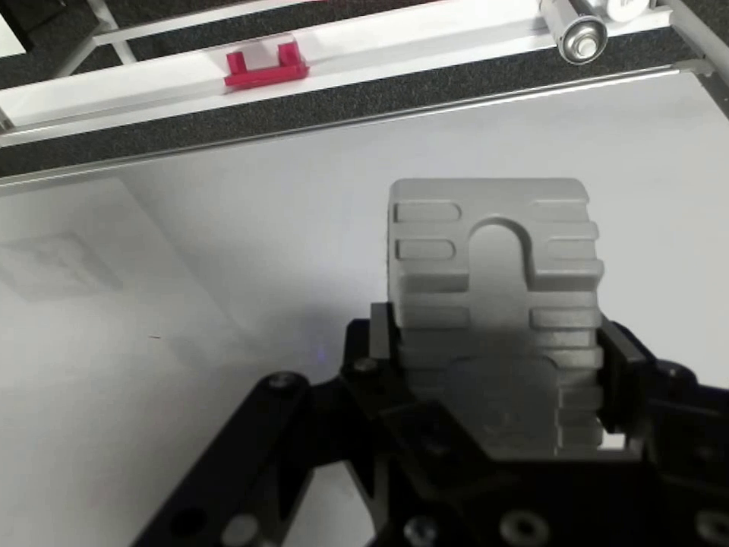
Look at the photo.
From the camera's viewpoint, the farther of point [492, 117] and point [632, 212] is point [492, 117].
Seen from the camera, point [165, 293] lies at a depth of 627 mm.
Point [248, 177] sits 753 mm from the camera.
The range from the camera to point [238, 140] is 829 mm.
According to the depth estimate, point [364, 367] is 129 mm from the camera.
